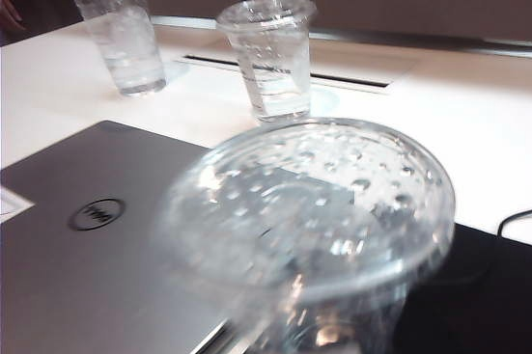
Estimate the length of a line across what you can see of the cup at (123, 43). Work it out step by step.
True size ≈ 6.9 cm
Endpoints: (100, 50), (154, 35)
Size in the image = √((154 − 100)² + (50 − 35)²) = 56 px
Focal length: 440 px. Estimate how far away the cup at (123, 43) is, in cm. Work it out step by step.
Distance from the camera = focal length × true size / size in the image = 440 × 6.9 / 56 = 54.2 cm
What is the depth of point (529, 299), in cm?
24.5
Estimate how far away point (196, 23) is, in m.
0.855
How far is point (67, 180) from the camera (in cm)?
38.5
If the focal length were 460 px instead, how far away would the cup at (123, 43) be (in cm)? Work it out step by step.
Distance from the camera = focal length × true size / size in the image = 460 × 6.9 / 56 = 56.7 cm
